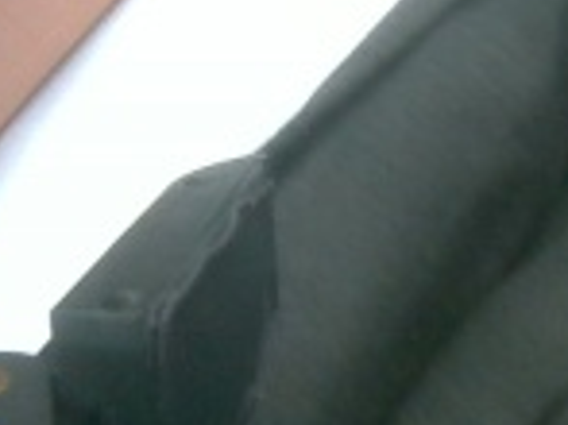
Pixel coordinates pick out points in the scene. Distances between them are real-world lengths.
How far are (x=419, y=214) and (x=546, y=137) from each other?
0.127 feet

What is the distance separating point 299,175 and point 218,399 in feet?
0.454

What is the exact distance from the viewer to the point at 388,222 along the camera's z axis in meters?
0.202

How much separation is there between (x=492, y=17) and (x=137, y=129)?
0.418 feet

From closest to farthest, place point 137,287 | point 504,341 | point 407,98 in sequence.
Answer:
point 137,287 → point 504,341 → point 407,98

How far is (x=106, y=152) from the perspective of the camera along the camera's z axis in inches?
11.45

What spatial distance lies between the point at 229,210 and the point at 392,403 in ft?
0.361

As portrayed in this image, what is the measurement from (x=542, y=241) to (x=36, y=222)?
0.169 meters

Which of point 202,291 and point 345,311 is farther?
point 345,311

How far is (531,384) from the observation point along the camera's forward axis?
0.173m

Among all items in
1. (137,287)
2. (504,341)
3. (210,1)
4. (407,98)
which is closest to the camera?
(137,287)

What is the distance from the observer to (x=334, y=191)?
0.690 ft

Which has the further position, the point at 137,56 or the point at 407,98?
the point at 137,56

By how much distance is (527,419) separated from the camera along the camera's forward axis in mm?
170

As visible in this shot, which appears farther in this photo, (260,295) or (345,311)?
(345,311)

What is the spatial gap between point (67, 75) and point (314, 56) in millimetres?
89

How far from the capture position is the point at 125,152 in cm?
28.8

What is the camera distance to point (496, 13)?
221 mm

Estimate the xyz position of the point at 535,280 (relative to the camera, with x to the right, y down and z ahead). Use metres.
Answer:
(0.057, 0.016, 0.187)

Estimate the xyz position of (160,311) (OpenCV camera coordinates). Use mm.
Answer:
(-10, 8, 73)

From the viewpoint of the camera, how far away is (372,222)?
0.666 feet

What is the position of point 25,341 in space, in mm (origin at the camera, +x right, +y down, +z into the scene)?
(-75, 38, 275)

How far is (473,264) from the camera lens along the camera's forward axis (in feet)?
0.637
